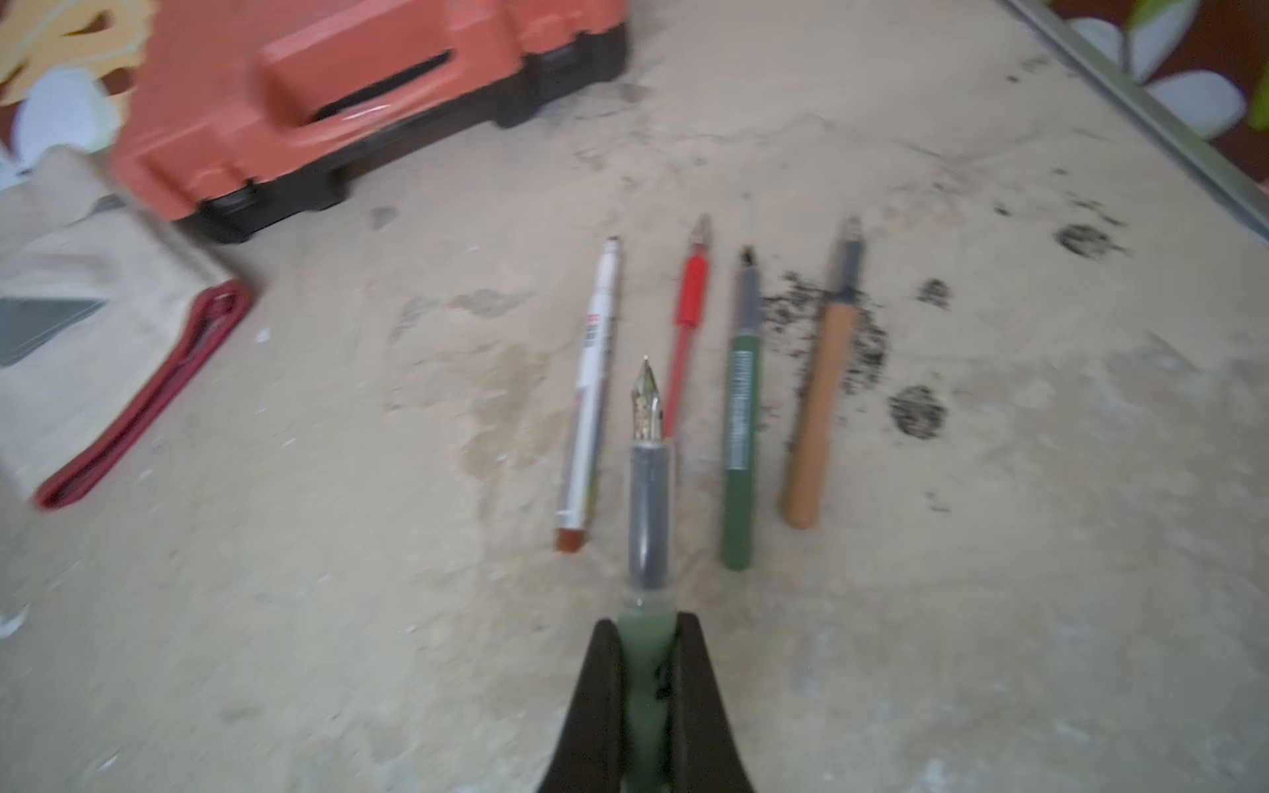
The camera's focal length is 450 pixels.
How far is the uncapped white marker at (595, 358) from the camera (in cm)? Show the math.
Actual size ≈ 13.0 cm
Opposite edges: (567, 552), (614, 237)
Apparent size = √((614 − 567)² + (552 − 237)²) = 318 px
Distance from the camera = focal length × actual size ÷ apparent size = 450 × 13.0 ÷ 318 = 18.4 cm
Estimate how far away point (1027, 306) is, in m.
0.168
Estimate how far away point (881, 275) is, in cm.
18.2
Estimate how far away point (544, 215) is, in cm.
22.8
